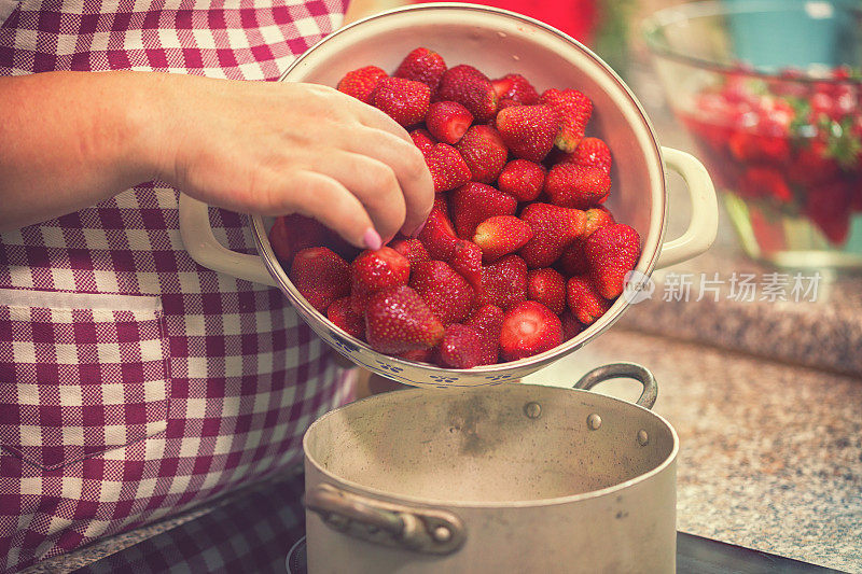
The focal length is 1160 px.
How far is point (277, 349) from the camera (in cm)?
82.8
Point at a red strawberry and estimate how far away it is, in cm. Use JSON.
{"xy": [401, 322], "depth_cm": 66.8}
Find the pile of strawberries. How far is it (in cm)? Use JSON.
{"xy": [480, 225], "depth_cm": 75.4}
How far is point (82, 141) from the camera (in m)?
0.652
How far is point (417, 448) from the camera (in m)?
0.787
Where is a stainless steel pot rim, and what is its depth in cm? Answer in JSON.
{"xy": [503, 503], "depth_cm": 60.6}
